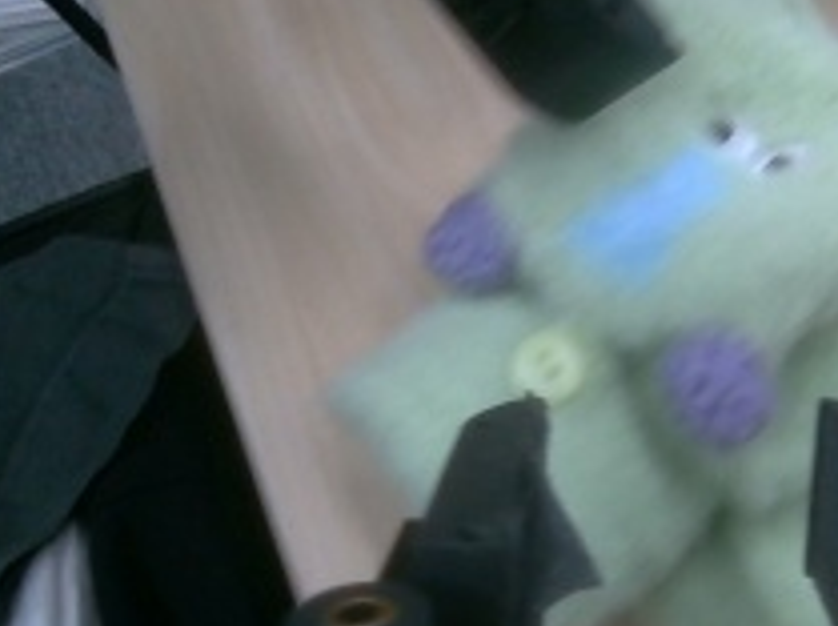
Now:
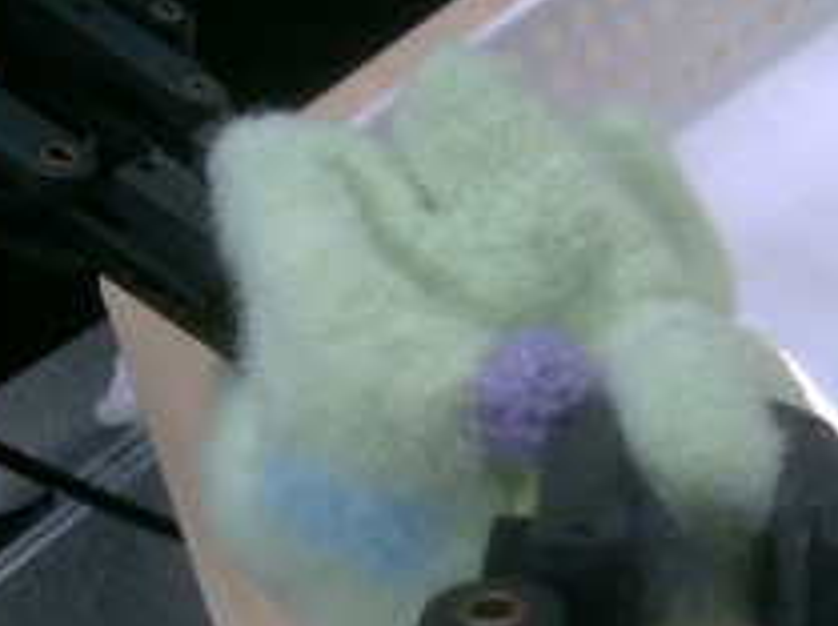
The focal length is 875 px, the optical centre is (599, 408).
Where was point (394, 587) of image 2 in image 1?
out of view
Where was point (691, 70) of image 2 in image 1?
out of view
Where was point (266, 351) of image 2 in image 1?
moved
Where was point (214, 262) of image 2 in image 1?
moved
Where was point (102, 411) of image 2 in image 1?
out of view
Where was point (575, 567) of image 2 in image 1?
on the gripper
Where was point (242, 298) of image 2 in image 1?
moved
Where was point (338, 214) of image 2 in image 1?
out of view
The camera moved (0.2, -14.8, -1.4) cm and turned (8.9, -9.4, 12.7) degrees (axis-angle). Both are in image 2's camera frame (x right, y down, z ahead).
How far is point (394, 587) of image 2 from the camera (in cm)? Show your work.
Match in image 1: out of view, so can't triangulate
Estimated depth ~ 11.9 cm
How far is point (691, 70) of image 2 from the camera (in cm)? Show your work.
Match in image 1: out of view, so can't triangulate
Estimated depth ~ 34.3 cm
